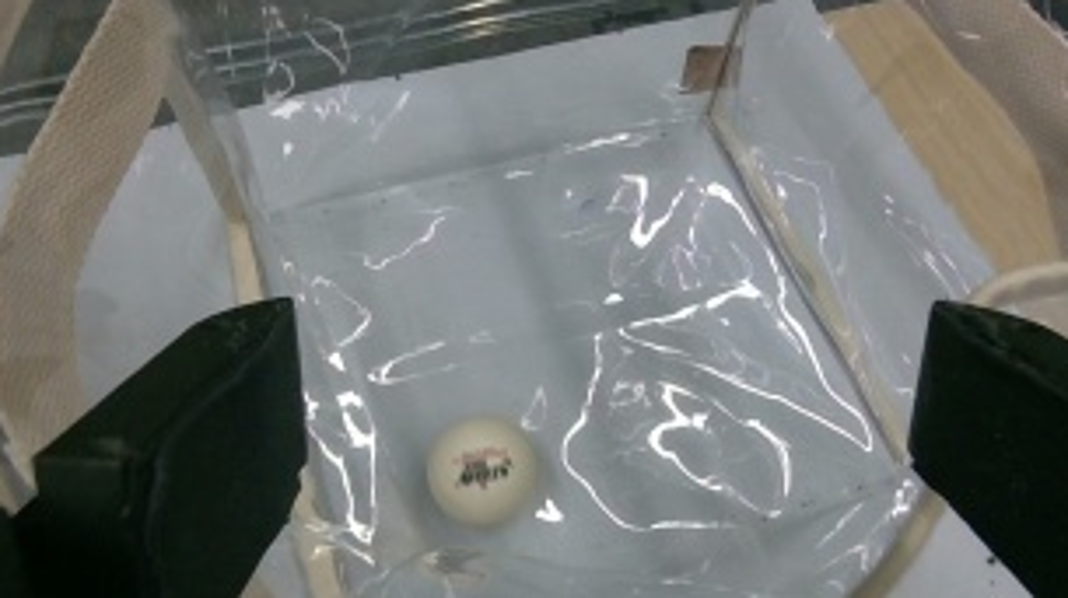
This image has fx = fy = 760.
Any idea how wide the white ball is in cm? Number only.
4.2
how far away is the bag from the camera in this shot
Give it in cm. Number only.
38.2
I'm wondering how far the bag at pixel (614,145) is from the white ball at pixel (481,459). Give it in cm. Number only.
17.3
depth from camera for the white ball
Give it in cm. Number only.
30.2
